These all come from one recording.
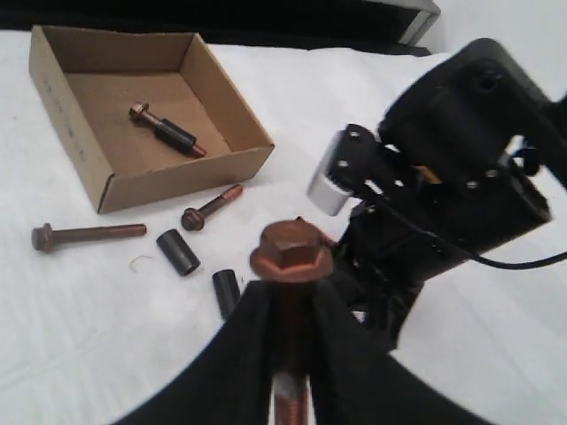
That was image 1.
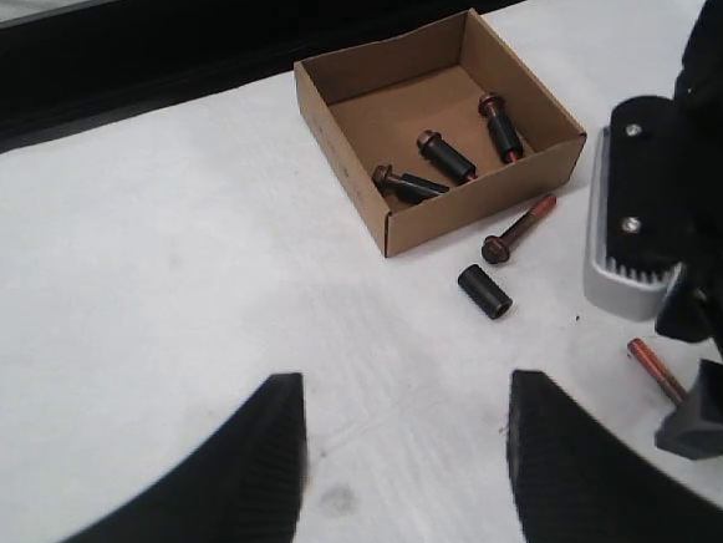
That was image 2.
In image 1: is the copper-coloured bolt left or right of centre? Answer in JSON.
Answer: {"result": "left"}
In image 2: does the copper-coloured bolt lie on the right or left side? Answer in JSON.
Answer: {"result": "right"}
